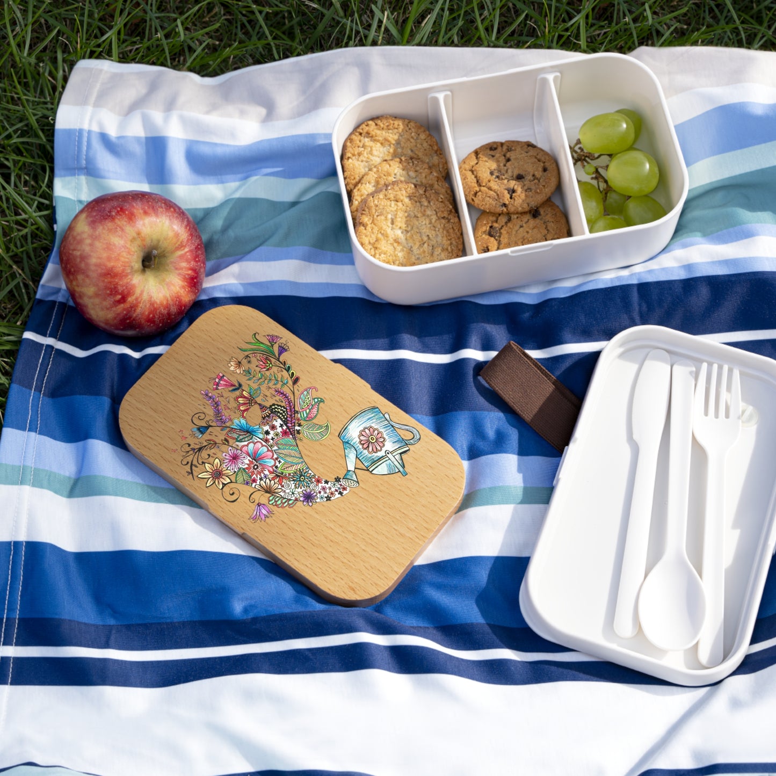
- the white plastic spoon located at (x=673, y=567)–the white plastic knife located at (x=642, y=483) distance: 4.4 centimeters
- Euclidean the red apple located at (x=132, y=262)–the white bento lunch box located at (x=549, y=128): 23.4 centimeters
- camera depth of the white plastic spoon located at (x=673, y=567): 57.3 centimeters
